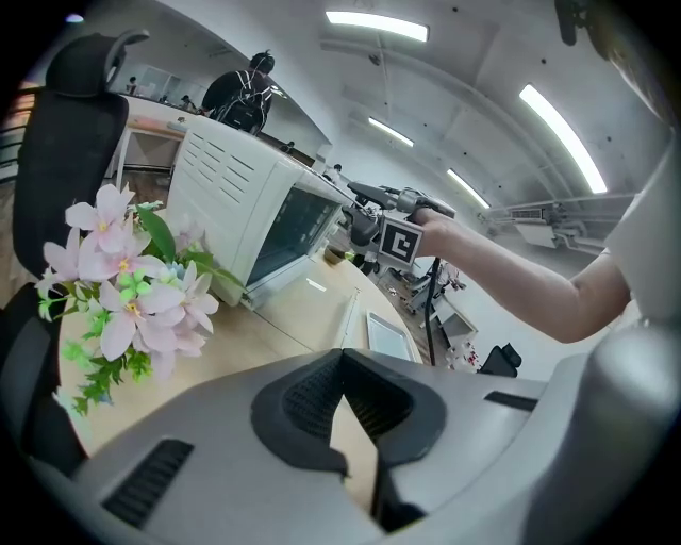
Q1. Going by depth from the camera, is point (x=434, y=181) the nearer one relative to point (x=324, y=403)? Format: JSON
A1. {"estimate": false}

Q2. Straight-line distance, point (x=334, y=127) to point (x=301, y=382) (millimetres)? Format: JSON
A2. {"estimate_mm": 5749}

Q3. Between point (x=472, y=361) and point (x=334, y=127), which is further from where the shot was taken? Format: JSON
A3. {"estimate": "point (x=334, y=127)"}

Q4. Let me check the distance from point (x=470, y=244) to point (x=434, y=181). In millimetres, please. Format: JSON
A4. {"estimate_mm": 5133}

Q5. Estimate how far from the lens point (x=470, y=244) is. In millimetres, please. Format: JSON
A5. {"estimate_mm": 172}

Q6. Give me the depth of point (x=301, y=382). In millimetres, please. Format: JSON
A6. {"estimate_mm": 67}

